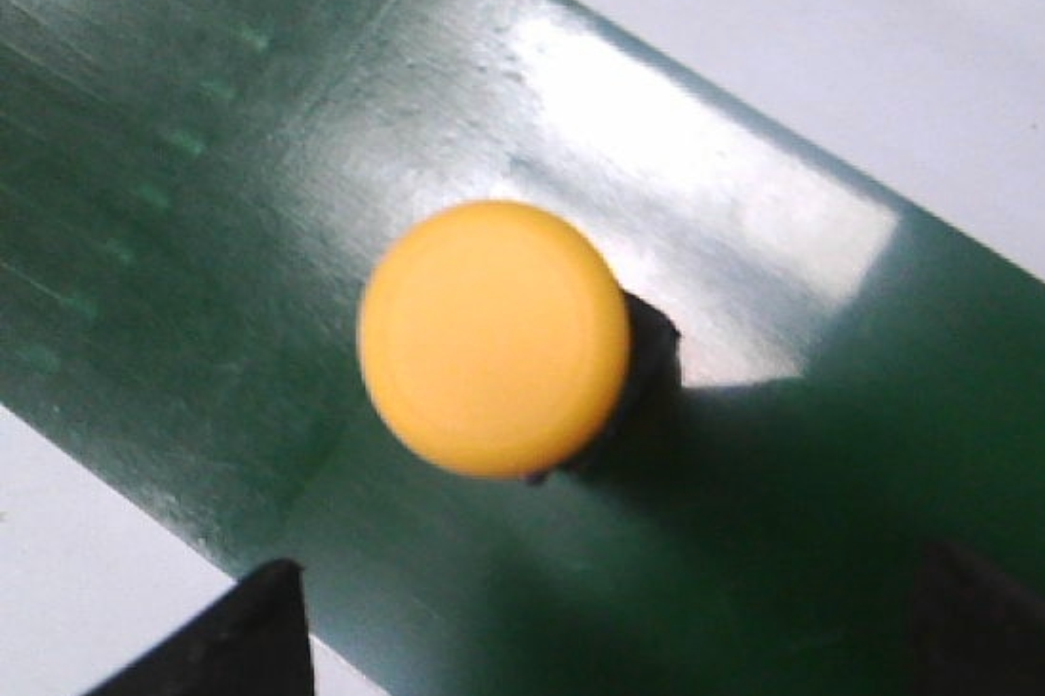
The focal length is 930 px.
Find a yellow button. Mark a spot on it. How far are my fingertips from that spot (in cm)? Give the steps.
Where the fingertips would meet: at (626, 624), depth ≈ 11.7 cm
Yellow button: at (492, 314), depth ≈ 11.3 cm
Ahead = object depth - fingertip depth = 11.3 - 11.7 = -0.4 cm
Right of the fingertips ≈ -1.6 cm
Down from the fingertips ≈ -3.8 cm
Total distance = sqrt(ahead^2 + right^2 + down^2) = sqrt((-0.4)^2 + (-1.6)^2 + (-3.8)^2) = 4.1 cm
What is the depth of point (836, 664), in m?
0.19
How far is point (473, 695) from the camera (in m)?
0.20
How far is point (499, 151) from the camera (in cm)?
20.7
